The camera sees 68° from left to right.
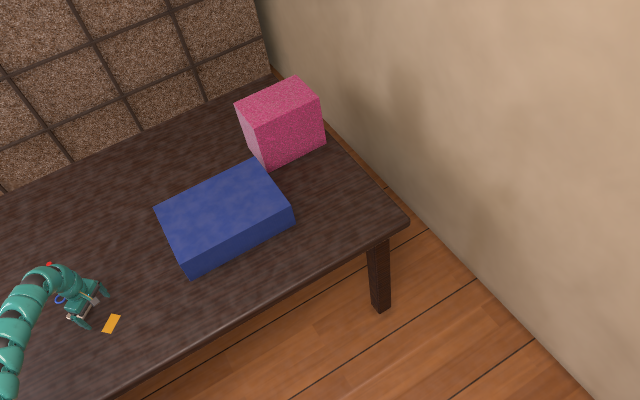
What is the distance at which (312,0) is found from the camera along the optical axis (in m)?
2.608

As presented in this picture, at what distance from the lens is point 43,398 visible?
1531mm

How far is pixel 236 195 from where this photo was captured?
1817 millimetres

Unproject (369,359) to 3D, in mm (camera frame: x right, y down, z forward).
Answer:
(237, 763, 2260)

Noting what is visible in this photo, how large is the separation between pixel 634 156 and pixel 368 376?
4.802 ft

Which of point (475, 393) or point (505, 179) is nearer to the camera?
point (505, 179)

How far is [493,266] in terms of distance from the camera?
7.379 ft

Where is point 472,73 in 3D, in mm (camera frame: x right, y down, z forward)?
(553, -459, 1713)

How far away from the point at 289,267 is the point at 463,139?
2.945 ft

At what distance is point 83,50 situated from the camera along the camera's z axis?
2818 millimetres

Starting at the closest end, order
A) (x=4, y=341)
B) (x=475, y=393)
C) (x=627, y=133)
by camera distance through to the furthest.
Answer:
(x=4, y=341)
(x=627, y=133)
(x=475, y=393)

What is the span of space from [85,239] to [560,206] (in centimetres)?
182.3

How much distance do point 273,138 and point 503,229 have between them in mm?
1049

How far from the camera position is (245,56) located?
3.407 m

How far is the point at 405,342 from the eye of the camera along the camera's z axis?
2.289 meters

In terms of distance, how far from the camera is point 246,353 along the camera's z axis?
2.358m

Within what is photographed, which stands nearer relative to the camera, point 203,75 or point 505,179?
point 505,179

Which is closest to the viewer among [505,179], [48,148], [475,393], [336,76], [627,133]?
[627,133]

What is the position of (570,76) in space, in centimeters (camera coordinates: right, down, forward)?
(71.2, -35.1, 134.4)

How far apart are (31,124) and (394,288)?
2.420m

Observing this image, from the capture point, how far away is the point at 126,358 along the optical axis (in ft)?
5.190

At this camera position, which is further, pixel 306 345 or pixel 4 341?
pixel 306 345

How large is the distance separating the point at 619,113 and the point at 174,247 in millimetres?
1449
